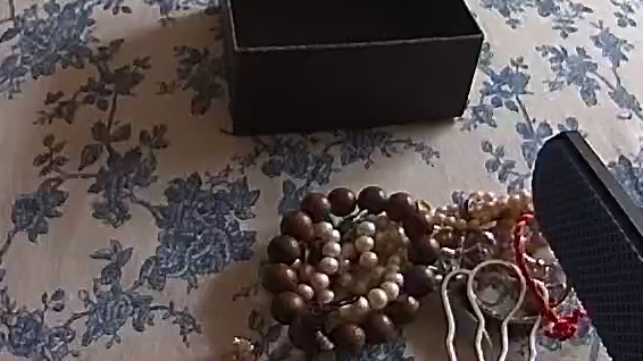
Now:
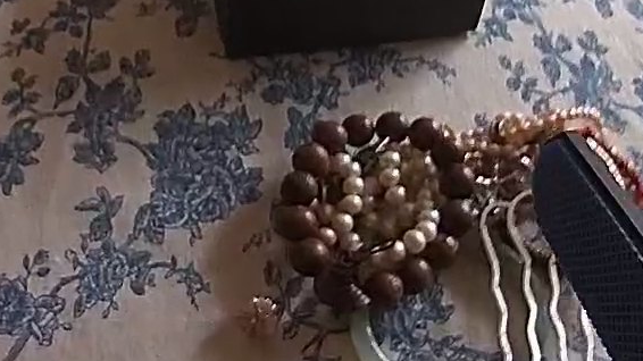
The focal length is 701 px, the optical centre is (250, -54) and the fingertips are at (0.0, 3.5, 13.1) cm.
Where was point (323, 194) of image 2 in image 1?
[305, 256]
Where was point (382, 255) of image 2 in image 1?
[348, 309]
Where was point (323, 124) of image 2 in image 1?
[311, 196]
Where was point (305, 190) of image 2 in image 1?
[288, 251]
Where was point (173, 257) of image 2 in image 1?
[171, 301]
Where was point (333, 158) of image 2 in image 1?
[316, 225]
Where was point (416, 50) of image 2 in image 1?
[405, 133]
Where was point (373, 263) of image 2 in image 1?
[339, 315]
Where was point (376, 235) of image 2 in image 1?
[348, 292]
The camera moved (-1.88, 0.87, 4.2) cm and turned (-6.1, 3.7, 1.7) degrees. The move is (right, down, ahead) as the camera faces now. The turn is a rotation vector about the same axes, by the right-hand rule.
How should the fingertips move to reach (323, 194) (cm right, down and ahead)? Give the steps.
Same point in image 1: (305, 256)
Lens distortion: large, but it mostly cancels out here
With the camera's turn undone = (305, 256) rotated by (6.1, -3.7, -1.7) degrees = (266, 169)
Disparity in x = 266 − 323 = -57 px
Pixels from centre = 266 − 250 = 16 px
Depth = (focal length × move right − pixels from centre × move ahead) ÷ disparity = (701 × (-1.88) − 16 × 4.2) ÷ (-57) = (-1317.88 − 67.2) ÷ (-57) = -1385.08 ÷ (-57) = 24.3 cm
Right of the camera ≈ 2.7 cm
Down from the camera ≈ 9.1 cm
Offset = (right, down, depth) − fingertips = (2.7, 9.1, 24.3) − (0.0, 3.5, 13.1) = (2.7, 5.6, 11.2) cm
If I closed now, would that point be between the fingertips? no
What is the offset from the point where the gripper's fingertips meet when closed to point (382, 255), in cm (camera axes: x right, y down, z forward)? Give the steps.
Same point in image 1: (348, 309)
Lens distortion: large, but it mostly cancels out here
With the camera's turn undone = (348, 309) rotated by (6.1, -3.7, -1.7) degrees = (308, 215)
Disparity in x = 308 − 382 = -74 px
Pixels from centre = 308 − 250 = 58 px
Depth = (focal length × move right − pixels from centre × move ahead) ÷ disparity = (701 × (-1.88) − 58 × 4.2) ÷ (-74) = (-1317.88 − 243.6) ÷ (-74) = -1561.48 ÷ (-74) = 21.1 cm
Right of the camera ≈ 4.3 cm
Down from the camera ≈ 10.1 cm
Offset = (right, down, depth) − fingertips = (4.3, 10.1, 21.1) − (0.0, 3.5, 13.1) = (4.3, 6.6, 8.0) cm
If I closed now, would that point be between the fingertips? no
